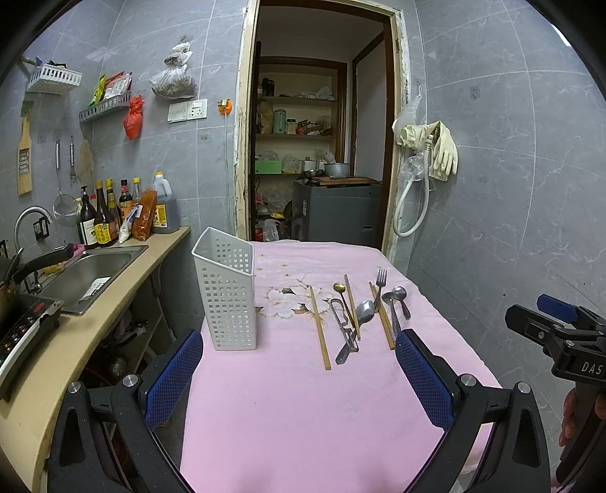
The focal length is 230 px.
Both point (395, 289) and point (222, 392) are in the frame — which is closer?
point (222, 392)

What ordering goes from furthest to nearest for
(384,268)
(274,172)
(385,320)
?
(274,172) → (384,268) → (385,320)

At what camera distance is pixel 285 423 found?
9.25 inches

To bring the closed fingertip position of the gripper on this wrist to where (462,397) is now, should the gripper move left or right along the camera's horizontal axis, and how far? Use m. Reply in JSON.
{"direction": "right", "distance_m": 0.055}

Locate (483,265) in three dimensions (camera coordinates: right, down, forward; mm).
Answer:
(648, 3, 634)

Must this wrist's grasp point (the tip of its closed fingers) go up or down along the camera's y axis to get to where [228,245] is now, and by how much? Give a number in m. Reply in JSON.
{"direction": "up", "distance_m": 0.068}

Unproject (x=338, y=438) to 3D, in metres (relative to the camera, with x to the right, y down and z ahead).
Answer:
(0.046, 0.204, 0.215)

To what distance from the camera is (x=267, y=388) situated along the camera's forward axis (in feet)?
0.933

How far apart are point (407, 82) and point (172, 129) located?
3.531 feet

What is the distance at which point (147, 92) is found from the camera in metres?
0.634

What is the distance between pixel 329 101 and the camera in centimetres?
182.8

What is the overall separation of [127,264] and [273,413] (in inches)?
24.37

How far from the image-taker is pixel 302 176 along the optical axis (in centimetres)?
179.0

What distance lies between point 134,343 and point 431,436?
99.4cm

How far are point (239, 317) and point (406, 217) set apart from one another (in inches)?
38.85

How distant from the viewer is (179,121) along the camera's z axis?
0.730 meters

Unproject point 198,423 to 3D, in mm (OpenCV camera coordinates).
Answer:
(-125, 195, 219)

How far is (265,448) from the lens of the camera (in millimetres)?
200

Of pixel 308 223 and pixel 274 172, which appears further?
pixel 274 172

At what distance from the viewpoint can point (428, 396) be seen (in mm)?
68

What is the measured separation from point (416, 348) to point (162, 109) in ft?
3.622

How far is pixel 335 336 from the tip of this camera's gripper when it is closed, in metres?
0.277

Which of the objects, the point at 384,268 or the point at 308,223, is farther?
the point at 308,223

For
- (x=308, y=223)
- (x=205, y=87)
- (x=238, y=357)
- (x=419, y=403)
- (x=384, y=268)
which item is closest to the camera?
(x=419, y=403)

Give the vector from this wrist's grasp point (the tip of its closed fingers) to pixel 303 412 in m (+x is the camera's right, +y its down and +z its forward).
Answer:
(0.006, 0.150, 0.121)

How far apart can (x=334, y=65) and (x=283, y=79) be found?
52.6 cm

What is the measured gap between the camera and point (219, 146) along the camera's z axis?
32.10 inches
